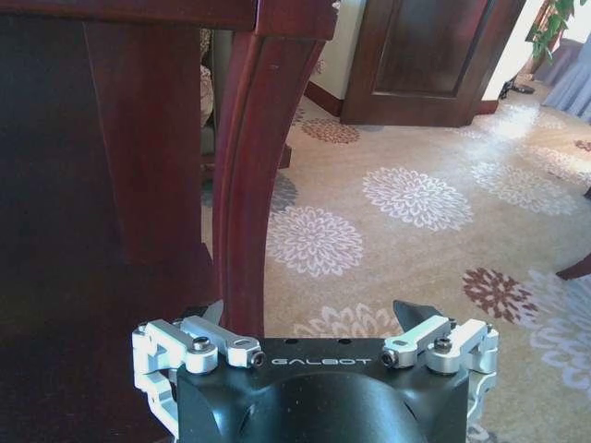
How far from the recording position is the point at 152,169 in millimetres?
727

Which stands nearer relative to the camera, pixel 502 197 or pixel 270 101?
pixel 270 101

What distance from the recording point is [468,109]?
6.827 feet

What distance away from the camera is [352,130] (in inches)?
73.05

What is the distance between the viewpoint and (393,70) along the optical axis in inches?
71.61

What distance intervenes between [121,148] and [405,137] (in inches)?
61.05

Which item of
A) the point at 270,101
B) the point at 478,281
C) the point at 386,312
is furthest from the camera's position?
the point at 478,281

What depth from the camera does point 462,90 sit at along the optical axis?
78.05 inches

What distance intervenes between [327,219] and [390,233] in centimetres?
21.3

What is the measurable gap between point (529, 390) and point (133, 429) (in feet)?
2.73

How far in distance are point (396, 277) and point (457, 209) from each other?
532mm

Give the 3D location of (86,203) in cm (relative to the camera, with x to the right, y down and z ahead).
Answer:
(-40.9, -4.1, 71.3)

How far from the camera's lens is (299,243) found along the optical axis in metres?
1.10

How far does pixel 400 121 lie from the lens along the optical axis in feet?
6.55

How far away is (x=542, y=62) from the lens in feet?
10.89

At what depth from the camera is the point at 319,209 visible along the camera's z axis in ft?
4.12

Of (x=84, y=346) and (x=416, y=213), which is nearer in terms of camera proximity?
(x=84, y=346)

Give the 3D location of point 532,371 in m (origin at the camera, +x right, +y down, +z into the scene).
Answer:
(0.573, 0.352, 0.855)

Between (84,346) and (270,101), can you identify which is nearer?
(270,101)

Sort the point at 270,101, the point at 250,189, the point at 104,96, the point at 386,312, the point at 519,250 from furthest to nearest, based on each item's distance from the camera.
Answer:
the point at 519,250, the point at 386,312, the point at 104,96, the point at 250,189, the point at 270,101

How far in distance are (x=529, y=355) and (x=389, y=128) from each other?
1358 mm

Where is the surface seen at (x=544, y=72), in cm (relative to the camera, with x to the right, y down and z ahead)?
(235.1, -141.9, 334.3)

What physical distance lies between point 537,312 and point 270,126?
102.7 cm
